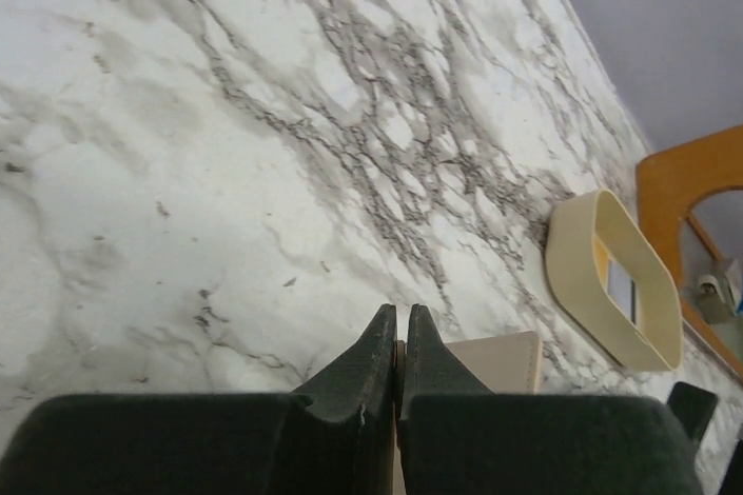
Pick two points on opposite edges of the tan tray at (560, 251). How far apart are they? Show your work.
Actual span ≈ 17.3 cm
Edge pixels: (556, 205), (670, 370)
Apparent span = √((670 - 556)² + (370 - 205)²) = 201 px
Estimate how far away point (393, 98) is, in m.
0.267
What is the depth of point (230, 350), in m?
0.170
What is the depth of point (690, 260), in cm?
64.6
